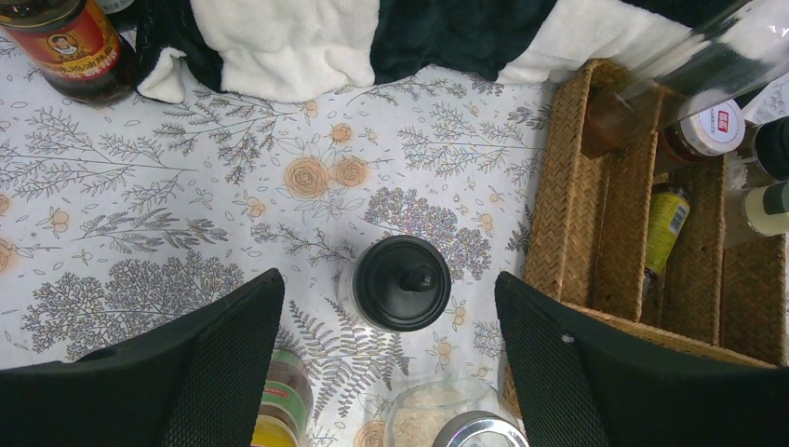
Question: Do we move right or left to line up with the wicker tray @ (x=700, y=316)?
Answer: From what I can see, right.

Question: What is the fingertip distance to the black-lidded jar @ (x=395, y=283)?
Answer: It's 0.099 meters.

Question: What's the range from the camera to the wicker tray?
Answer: Somewhere near 0.375 meters.

